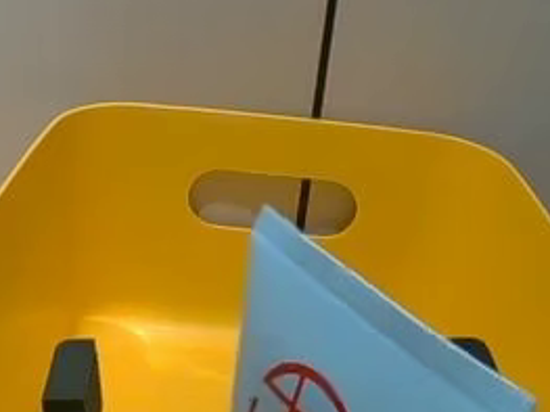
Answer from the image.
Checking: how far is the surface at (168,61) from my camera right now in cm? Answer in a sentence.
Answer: The picture puts the surface at (168,61) at a depth of 36.8cm.
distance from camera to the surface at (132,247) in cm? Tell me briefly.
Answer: The depth of the surface at (132,247) is 40.4cm.
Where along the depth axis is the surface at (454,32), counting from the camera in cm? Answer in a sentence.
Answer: In camera coordinates, the surface at (454,32) has a depth of 36.9cm.
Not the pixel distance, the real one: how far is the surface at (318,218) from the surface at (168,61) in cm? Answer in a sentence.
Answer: The direct distance between the surface at (318,218) and the surface at (168,61) works out to 10.7cm.
